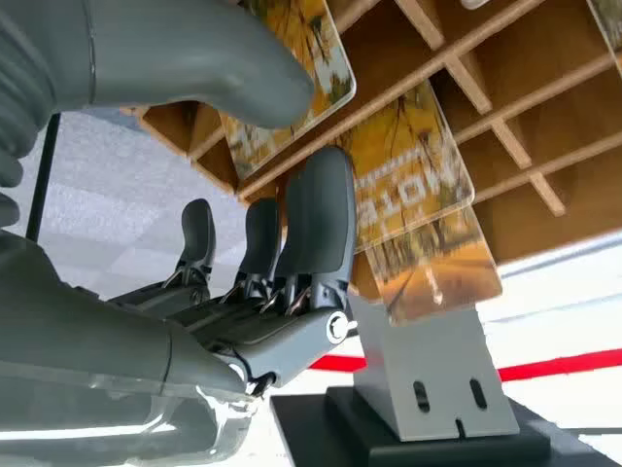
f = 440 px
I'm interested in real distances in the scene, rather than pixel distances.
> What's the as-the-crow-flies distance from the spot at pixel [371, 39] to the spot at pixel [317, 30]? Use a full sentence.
As the crow flies, the spot at pixel [371, 39] to the spot at pixel [317, 30] is 3.1 cm.
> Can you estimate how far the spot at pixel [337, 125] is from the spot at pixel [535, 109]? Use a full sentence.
A straight line from the spot at pixel [535, 109] to the spot at pixel [337, 125] would be 6.9 cm long.
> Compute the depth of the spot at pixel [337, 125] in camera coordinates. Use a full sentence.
The spot at pixel [337, 125] lies at roughly 15.3 cm from the camera.
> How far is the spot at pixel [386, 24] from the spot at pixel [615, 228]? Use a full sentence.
The estimated distance from the spot at pixel [615, 228] to the spot at pixel [386, 24] is 10.6 cm.
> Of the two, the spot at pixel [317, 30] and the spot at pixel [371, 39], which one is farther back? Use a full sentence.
Out of the spot at pixel [317, 30] and the spot at pixel [371, 39], the one further from the camera is the spot at pixel [371, 39].
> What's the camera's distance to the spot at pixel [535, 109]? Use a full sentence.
The spot at pixel [535, 109] has a depth from the camera of 15.6 cm.
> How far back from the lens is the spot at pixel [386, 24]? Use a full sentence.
The z-distance from the camera to the spot at pixel [386, 24] is 15.0 cm.
